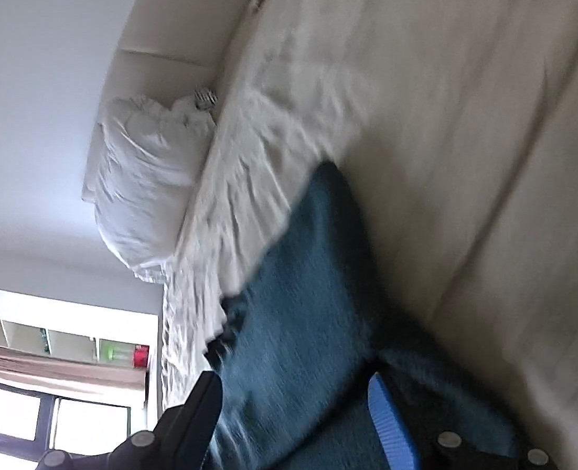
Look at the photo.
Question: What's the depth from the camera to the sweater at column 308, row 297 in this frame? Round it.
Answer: Estimated at 0.20 metres.

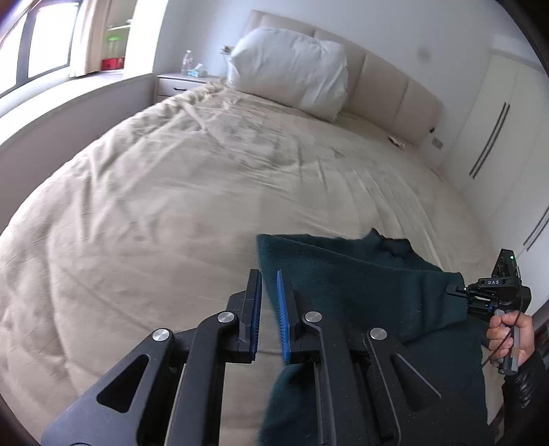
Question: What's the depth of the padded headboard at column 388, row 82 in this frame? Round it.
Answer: Estimated at 1.34 metres.

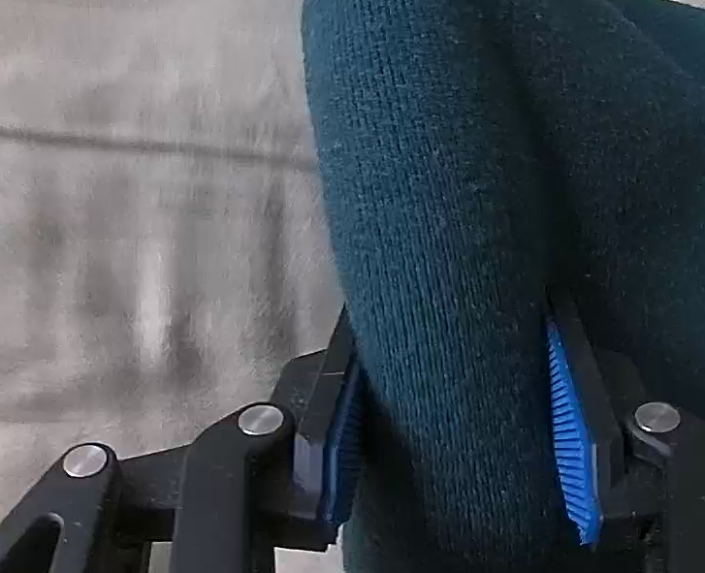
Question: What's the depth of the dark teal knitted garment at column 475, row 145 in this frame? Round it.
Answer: Estimated at 0.11 metres.

